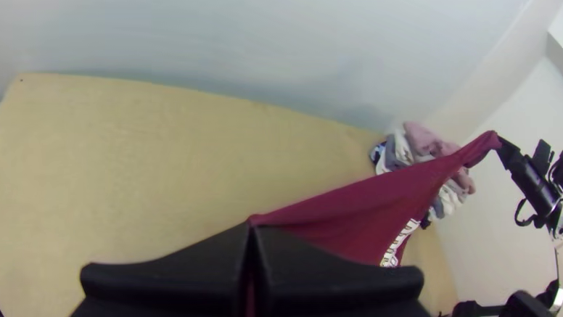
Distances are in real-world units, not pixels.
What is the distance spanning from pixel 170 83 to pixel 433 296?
35.16 inches

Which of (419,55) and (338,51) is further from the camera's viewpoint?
(419,55)

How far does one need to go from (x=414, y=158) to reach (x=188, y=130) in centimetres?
57.4

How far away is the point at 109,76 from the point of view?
417 mm

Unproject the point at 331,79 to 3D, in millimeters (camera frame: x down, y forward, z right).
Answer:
(-222, 676, 144)

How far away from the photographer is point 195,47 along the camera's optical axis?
0.46 meters

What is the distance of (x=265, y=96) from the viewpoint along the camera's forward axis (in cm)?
64.8

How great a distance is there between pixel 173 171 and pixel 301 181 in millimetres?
260

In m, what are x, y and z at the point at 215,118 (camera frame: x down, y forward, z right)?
(-0.083, 0.499, -0.136)

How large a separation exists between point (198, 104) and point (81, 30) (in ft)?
0.98

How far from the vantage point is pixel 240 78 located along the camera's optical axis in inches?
22.45

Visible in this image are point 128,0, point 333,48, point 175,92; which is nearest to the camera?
point 128,0

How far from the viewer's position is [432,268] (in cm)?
60.9

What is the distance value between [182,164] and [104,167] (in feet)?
0.43

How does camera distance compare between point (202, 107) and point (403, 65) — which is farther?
point (403, 65)

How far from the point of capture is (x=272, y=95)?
655mm

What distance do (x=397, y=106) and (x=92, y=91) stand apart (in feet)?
3.24

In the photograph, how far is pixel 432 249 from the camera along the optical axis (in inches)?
26.19

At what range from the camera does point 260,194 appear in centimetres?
44.6

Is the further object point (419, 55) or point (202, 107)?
point (419, 55)

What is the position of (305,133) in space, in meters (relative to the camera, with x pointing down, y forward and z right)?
(-0.065, 0.637, 0.063)

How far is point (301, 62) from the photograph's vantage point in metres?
0.59

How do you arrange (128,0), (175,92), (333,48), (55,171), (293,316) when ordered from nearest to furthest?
(293,316), (55,171), (128,0), (175,92), (333,48)
